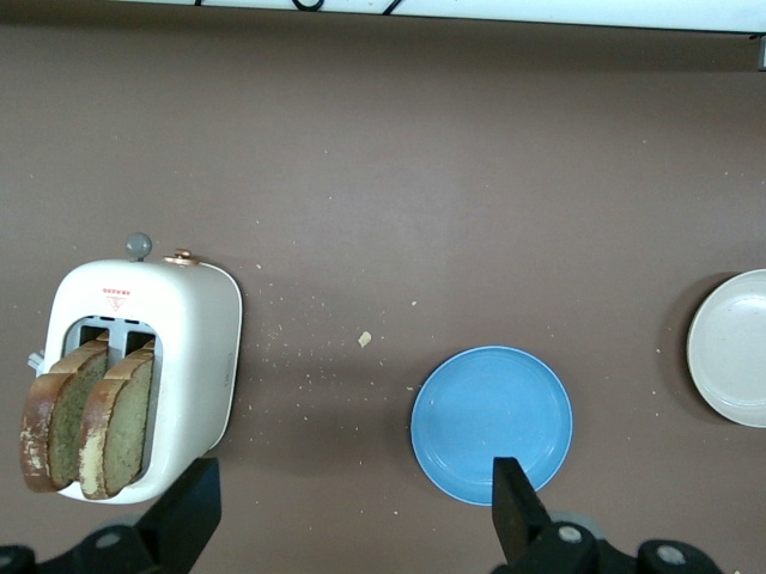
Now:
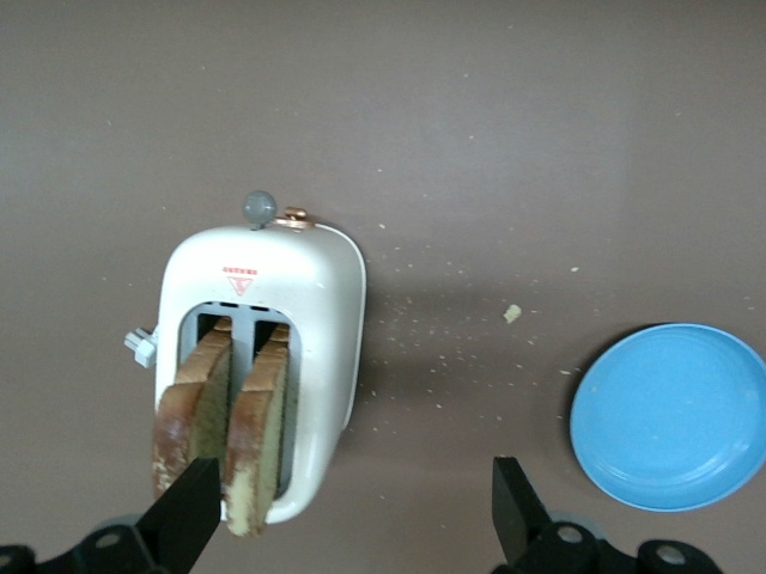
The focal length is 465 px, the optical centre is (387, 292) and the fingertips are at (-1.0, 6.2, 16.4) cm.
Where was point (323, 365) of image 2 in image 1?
[181, 366]
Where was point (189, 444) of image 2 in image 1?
[53, 417]
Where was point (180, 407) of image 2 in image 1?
[48, 388]
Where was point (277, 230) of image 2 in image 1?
[155, 263]
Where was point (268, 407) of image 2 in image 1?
[121, 391]
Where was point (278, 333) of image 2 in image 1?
[150, 344]
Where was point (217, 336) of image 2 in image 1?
[95, 343]
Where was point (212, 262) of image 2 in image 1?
[94, 285]
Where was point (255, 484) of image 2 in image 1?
[103, 448]
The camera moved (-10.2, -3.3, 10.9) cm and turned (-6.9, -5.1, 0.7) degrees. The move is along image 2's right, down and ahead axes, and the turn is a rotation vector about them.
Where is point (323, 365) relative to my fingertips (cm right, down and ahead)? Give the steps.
In image 1: (181, 366)
Lens distortion: small
Corrected for the turn = (181, 366) rotated by (6.9, 5.1, -0.7) degrees = (231, 310)
Shift in x = 231 - 323 = -92 px
Pixels from centre = 231 - 387 = -156 px
Depth = (focal length * move right - pixels from centre * move ahead) / shift = (465 * (-10.2) - (-156) * 10.9) / (-92) = (-4743 - (-1700.4)) / (-92) = -3042.6 / (-92) = 33.1 cm
Right of the camera = (x - centre x) * depth / focal length = (323 - 387) * 33.1 / 465 = -4.6 cm
Down from the camera = (y - centre y) * depth / focal length = (365 - 292) * 33.1 / 465 = 5.2 cm
From the fingertips = (right, down, depth) - fingertips = (-4.6, 5.2, 33.1) - (-1.0, 6.2, 16.4) = (-3.6, -1.0, 16.7) cm
Between the fingers? no
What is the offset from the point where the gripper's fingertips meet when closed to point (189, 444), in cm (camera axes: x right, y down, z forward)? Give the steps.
In image 1: (53, 417)
Lens distortion: small
Corrected for the turn = (53, 417) rotated by (6.9, 5.1, -0.7) degrees = (120, 357)
Shift in y = 357 - 444 = -87 px
Pixels from centre = 357 - 292 = 65 px
Depth = (focal length * move down - pixels from centre * move ahead) / shift = (465 * (-3.3) - 65 * 10.9) / (-87) = (-1534.5 - 708.5) / (-87) = -2243 / (-87) = 25.8 cm
Right of the camera = (x - centre x) * depth / focal length = (189 - 387) * 25.8 / 465 = -11.0 cm
Down from the camera = (y - centre y) * depth / focal length = (444 - 292) * 25.8 / 465 = 8.4 cm
From the fingertips = (right, down, depth) - fingertips = (-11.0, 8.4, 25.8) - (-1.0, 6.2, 16.4) = (-10.0, 2.2, 9.4) cm
Between the fingers? no
